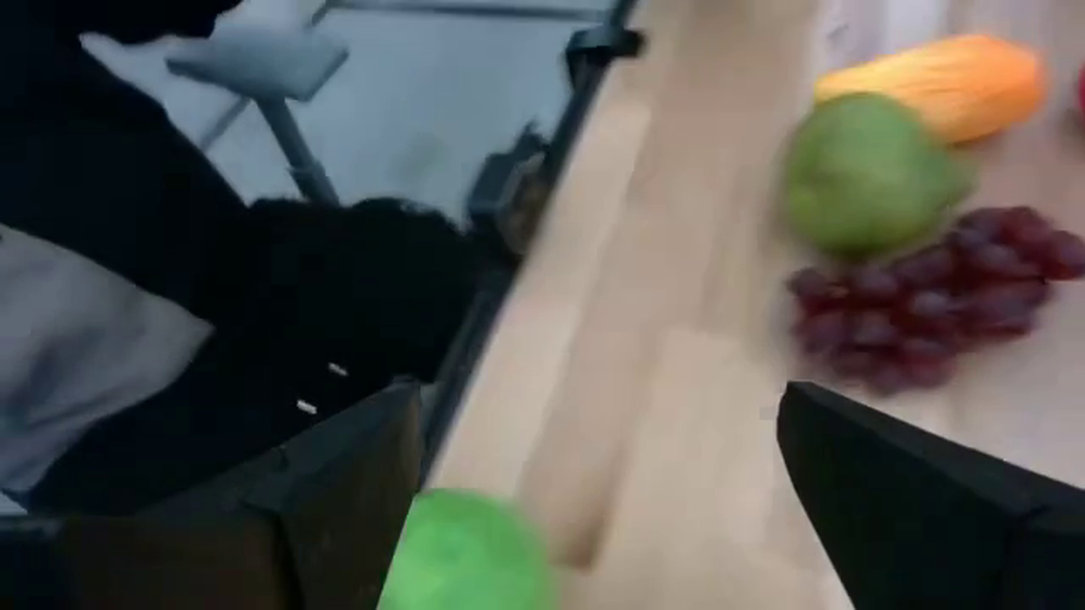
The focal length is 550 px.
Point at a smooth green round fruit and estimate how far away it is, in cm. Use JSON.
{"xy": [875, 178], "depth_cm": 25.1}
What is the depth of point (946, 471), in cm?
6.6
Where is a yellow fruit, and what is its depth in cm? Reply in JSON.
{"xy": [967, 78], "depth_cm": 28.6}
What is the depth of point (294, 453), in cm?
7.2
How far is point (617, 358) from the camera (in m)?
0.294
